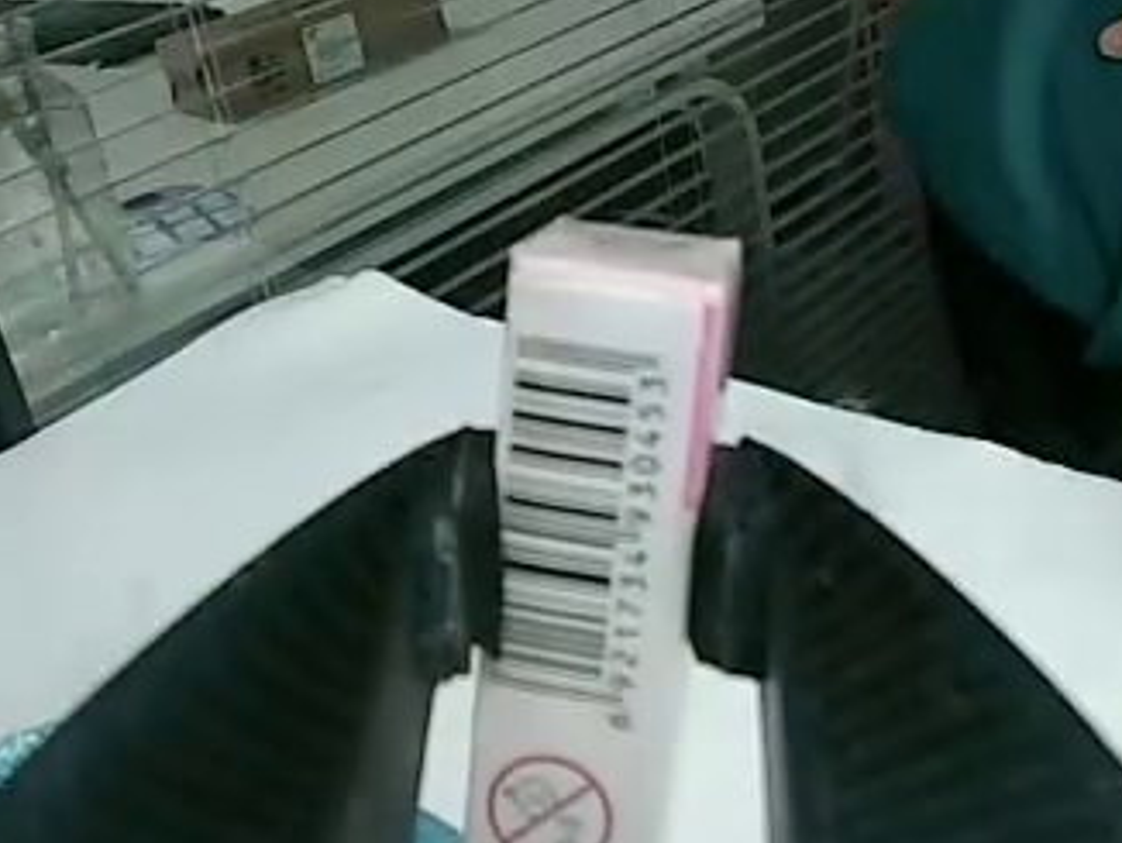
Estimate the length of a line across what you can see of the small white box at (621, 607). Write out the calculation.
True span ≈ 1.6 cm
Opposite edges: (502, 591), (686, 616)
Span in the image = sqrt((686 - 502)^2 + (616 - 591)^2) = 186 px
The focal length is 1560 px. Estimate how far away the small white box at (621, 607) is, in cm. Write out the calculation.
Depth = focal length * true span / span in the image = 1560 * 1.6 / 186 = 13.4 cm
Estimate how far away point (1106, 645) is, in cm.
45.4
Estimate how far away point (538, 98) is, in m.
0.95
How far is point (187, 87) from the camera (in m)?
0.78
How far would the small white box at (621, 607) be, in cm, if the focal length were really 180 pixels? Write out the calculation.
Depth = focal length * true span / span in the image = 180 * 1.6 / 186 = 1.5 cm
